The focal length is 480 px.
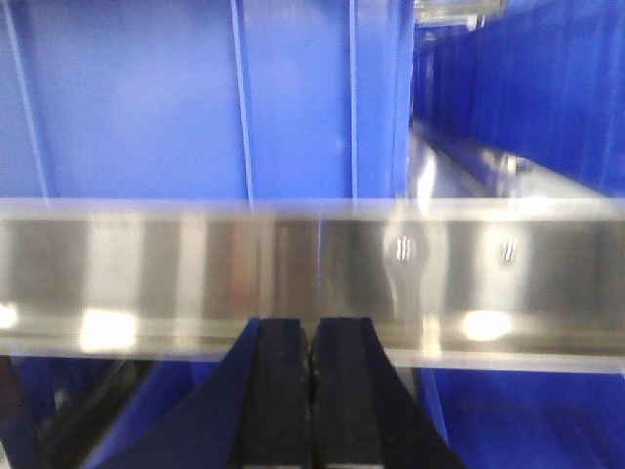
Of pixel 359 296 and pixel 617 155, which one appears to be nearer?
pixel 359 296

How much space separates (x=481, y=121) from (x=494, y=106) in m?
0.055

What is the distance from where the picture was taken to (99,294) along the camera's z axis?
301mm

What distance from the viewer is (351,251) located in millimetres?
282

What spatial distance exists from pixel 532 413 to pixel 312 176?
816 mm

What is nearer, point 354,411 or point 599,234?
point 354,411

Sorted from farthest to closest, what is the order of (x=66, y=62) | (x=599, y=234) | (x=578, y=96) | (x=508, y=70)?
(x=508, y=70) > (x=578, y=96) > (x=66, y=62) > (x=599, y=234)

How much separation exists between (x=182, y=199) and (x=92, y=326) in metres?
0.096

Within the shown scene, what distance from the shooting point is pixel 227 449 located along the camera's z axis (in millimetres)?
68

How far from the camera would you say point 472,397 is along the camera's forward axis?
2.834ft

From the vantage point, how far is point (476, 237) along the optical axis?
0.273 meters

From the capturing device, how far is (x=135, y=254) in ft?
0.970

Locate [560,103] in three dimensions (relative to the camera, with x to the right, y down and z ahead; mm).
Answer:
(223, -95, 416)

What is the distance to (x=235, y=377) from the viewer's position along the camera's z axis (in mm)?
89

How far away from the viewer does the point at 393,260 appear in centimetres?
28.0

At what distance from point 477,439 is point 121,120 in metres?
0.827

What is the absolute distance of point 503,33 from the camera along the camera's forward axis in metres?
0.551

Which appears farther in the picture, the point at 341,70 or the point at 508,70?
the point at 508,70

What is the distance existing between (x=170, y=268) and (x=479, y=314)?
0.185 metres

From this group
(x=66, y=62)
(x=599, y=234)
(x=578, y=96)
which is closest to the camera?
(x=599, y=234)

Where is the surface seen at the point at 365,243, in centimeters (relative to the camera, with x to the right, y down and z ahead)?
(3.8, 1.7, 28.0)

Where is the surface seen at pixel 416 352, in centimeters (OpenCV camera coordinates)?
(7.0, 8.3, 29.1)

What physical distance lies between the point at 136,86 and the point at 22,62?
70 millimetres
